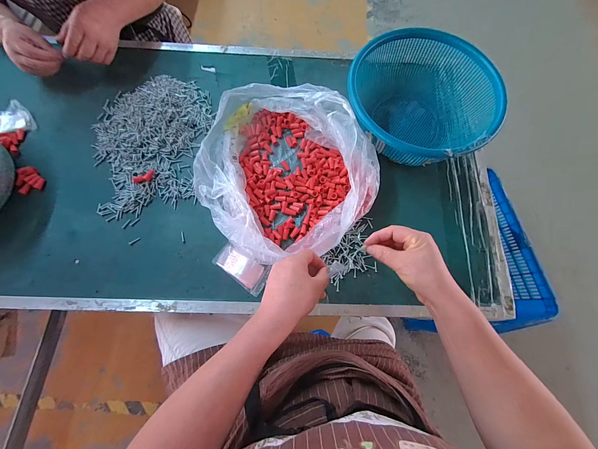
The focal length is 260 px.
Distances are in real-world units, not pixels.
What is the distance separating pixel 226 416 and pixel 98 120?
2.013ft

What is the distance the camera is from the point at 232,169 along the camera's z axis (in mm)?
460

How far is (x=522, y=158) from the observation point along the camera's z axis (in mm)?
1428

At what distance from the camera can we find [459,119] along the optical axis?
549 millimetres

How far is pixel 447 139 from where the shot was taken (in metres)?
0.563

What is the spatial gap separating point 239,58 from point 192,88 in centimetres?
14.2

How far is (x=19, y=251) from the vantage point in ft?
1.526

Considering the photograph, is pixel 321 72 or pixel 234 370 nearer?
pixel 234 370

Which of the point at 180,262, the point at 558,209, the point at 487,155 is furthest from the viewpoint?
the point at 487,155

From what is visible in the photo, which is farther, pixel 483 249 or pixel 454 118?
pixel 454 118

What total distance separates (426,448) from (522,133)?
1.789 metres

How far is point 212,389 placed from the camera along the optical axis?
26.6cm

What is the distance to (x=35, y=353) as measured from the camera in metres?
0.951

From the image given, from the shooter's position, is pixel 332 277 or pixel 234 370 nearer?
pixel 234 370

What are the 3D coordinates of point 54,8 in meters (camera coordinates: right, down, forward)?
(-0.561, -0.494, 0.590)

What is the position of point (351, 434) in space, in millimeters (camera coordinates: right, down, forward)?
(45, 177, 217)

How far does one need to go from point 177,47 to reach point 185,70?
0.273 ft

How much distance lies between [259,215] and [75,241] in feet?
1.127

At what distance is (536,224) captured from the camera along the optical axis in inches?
55.46

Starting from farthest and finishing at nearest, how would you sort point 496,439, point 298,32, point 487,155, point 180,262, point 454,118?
point 298,32
point 487,155
point 454,118
point 180,262
point 496,439

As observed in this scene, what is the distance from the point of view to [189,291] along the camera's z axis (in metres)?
0.459

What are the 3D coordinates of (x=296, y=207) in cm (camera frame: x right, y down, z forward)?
(-0.6, -3.3, 50.3)

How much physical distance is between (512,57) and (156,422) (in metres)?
2.044
